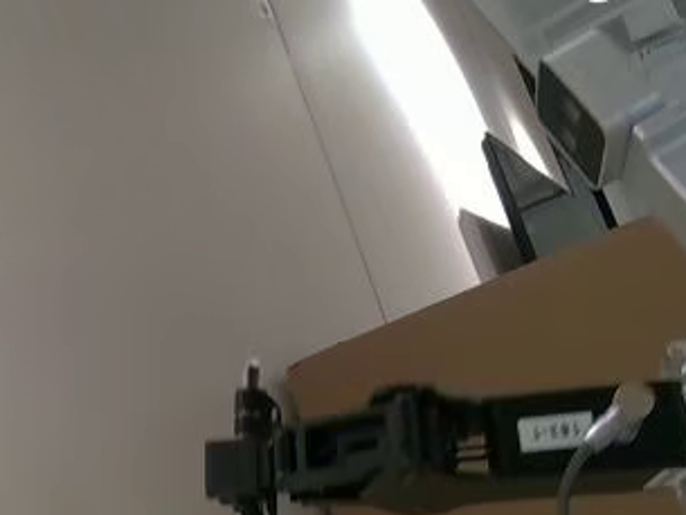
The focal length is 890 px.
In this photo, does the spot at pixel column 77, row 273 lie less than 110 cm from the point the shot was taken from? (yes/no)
yes

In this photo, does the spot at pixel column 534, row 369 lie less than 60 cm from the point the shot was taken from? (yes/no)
no

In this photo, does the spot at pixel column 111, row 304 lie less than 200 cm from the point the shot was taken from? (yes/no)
yes

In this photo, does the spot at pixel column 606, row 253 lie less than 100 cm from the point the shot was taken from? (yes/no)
yes

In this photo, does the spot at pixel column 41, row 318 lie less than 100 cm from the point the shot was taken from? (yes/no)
yes

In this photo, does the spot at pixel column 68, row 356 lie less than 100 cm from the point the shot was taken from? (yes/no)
yes

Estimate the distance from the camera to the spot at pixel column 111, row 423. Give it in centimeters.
67.5

